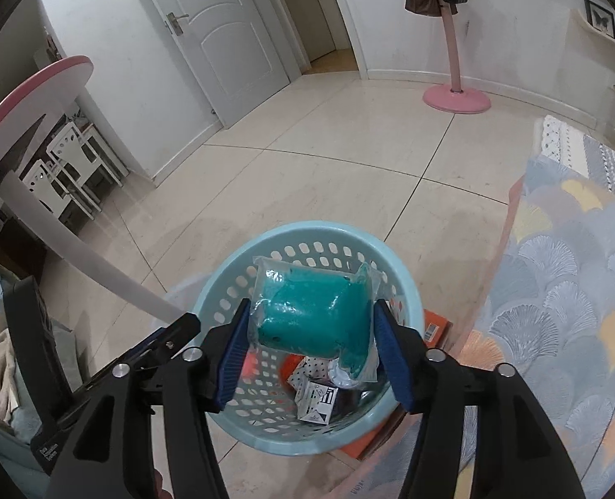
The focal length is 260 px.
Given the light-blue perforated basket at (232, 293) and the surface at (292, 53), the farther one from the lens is the surface at (292, 53).
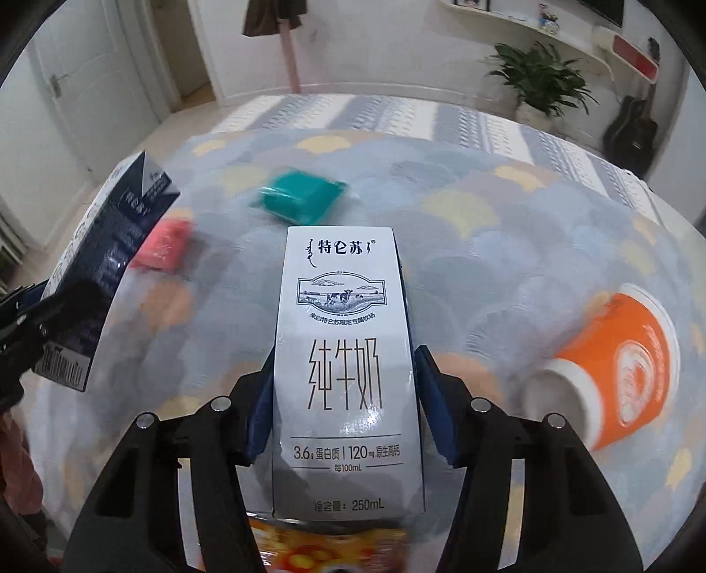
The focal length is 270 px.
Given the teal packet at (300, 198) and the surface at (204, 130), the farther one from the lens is the surface at (204, 130).
